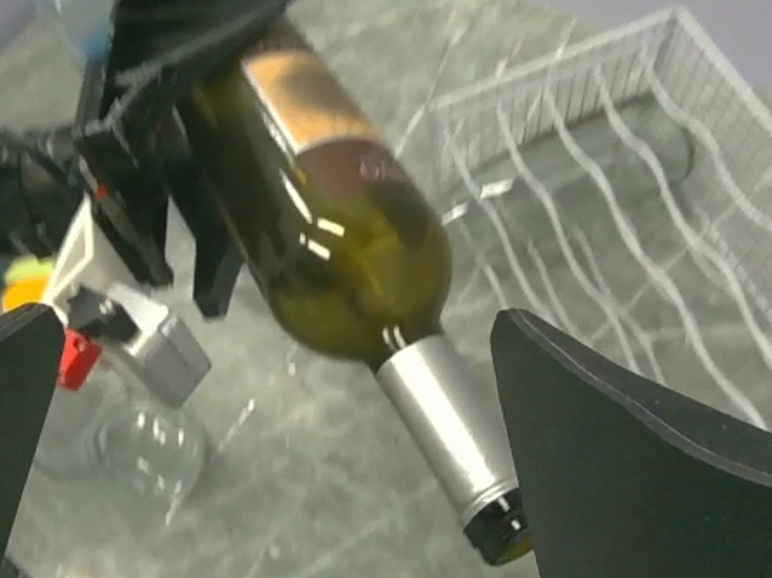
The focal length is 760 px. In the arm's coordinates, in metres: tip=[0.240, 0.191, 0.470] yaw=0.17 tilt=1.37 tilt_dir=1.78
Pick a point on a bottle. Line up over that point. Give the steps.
Bottle: at (339, 236)
Going straight down, the gripper lands at: (414, 540)
Error right in the image ≈ 0.000 m
Error up in the image ≈ 0.066 m
Image right, in the arm's axes = (cos(yaw), sin(yaw)) = (cos(0.17), sin(0.17)) = (0.986, 0.169)
Image up, in the arm's axes = (-sin(yaw), cos(yaw)) = (-0.169, 0.986)
Move = error right × image right + error up × image up = 0.000 × (0.986, 0.169) + 0.066 × (-0.169, 0.986) = (-0.011, 0.065) m
Goal = tip + move = (0.240, 0.191) + (-0.011, 0.065) = (0.229, 0.256) m
Distance to move = √((-0.011)² + 0.065²) = 0.066 m
Lined up before the move (within 0.02 m)? 0.066 ≥ 0.02, so no
